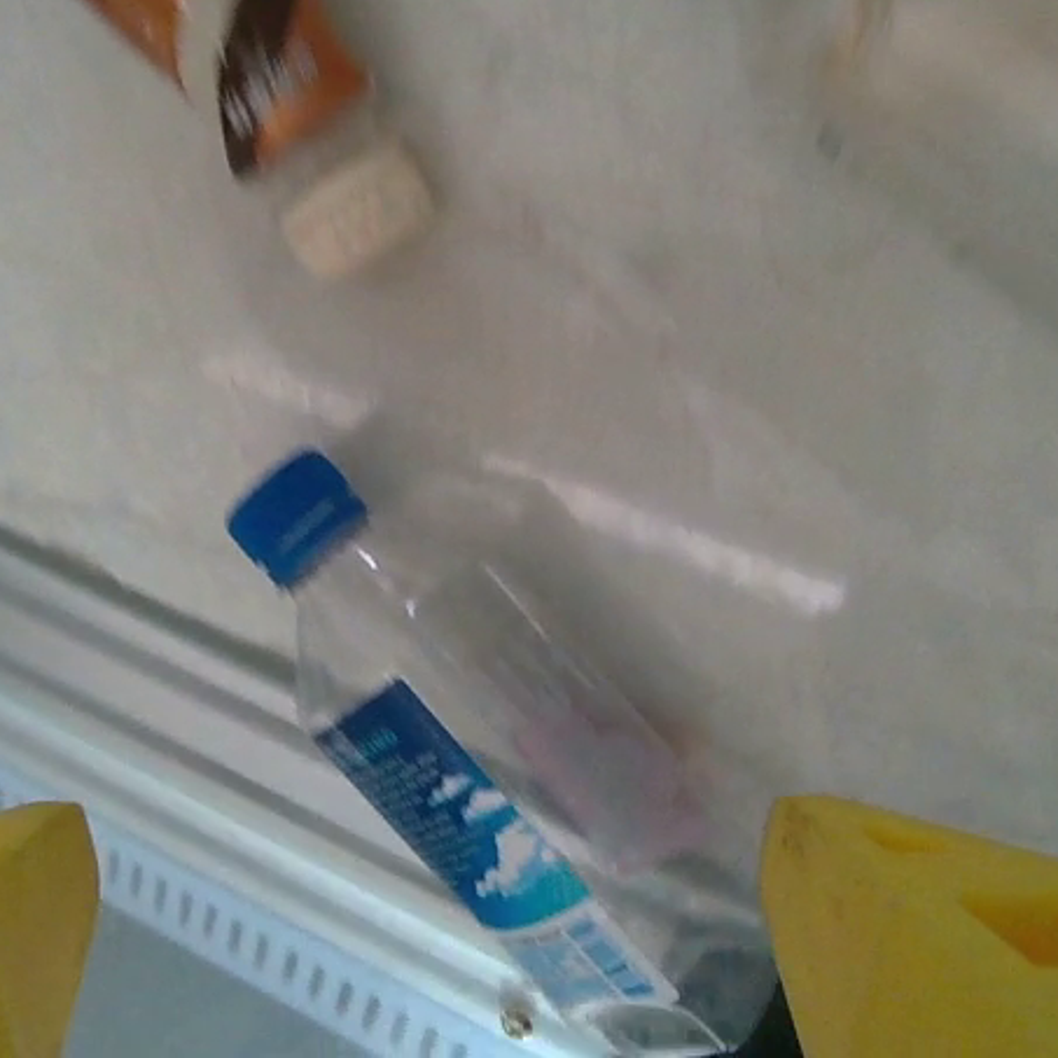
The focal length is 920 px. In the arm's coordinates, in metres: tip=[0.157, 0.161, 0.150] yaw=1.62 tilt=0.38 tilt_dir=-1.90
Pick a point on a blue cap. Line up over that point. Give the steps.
Blue cap: at (304, 510)
Going straight down, the gripper lands at: (627, 468)
Gap right in the picture ≈ -0.067 m
Gap up in the picture ≈ -0.007 m
Picture right, in the arm's axes = (cos(yaw), sin(yaw)) = (cos(1.62), sin(1.62)) = (-0.049, 0.999)
Picture up, in the arm's axes = (-sin(yaw), cos(yaw)) = (-0.999, -0.049)
Move = gap right × picture right + gap up × picture up = -0.067 × (-0.049, 0.999) + (-0.007) × (-0.999, -0.049) = (0.010, -0.067) m
Target = tip + move = (0.157, 0.161) + (0.010, -0.067) = (0.167, 0.094) m
Length of the move = √(0.010² + (-0.067)²) = 0.068 m
Lined up before moving (within 0.02 m)? 0.068 ≥ 0.02, so no
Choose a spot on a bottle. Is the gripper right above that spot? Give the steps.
Bottle: at (412, 620)
Going straight down, the gripper lands at: (627, 468)
Gap right in the picture ≈ -0.057 m
Gap up in the picture ≈ -0.050 m
Picture right, in the arm's axes = (cos(yaw), sin(yaw)) = (cos(1.62), sin(1.62)) = (-0.049, 0.999)
Picture up, in the arm's axes = (-sin(yaw), cos(yaw)) = (-0.999, -0.049)
Move = gap right × picture right + gap up × picture up = -0.057 × (-0.049, 0.999) + (-0.050) × (-0.999, -0.049) = (0.053, -0.054) m
Target = tip + move = (0.157, 0.161) + (0.053, -0.054) = (0.210, 0.107) m
Length of the move = √(0.053² + (-0.054)²) = 0.076 m
Lined up (within 0.02 m)? 0.076 ≥ 0.02, so no
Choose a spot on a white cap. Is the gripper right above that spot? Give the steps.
White cap: at (365, 206)
Going straight down, the gripper lands at: (627, 468)
Gap right in the picture ≈ -0.056 m
Gap up in the picture ≈ 0.060 m
Picture right, in the arm's axes = (cos(yaw), sin(yaw)) = (cos(1.62), sin(1.62)) = (-0.049, 0.999)
Picture up, in the arm's axes = (-sin(yaw), cos(yaw)) = (-0.999, -0.049)
Move = gap right × picture right + gap up × picture up = -0.056 × (-0.049, 0.999) + 0.060 × (-0.999, -0.049) = (-0.057, -0.059) m
Target = tip + move = (0.157, 0.161) + (-0.057, -0.059) = (0.100, 0.102) m
Length of the move = √((-0.057)² + (-0.059)²) = 0.082 m
Lined up (within 0.02 m)? 0.082 ≥ 0.02, so no
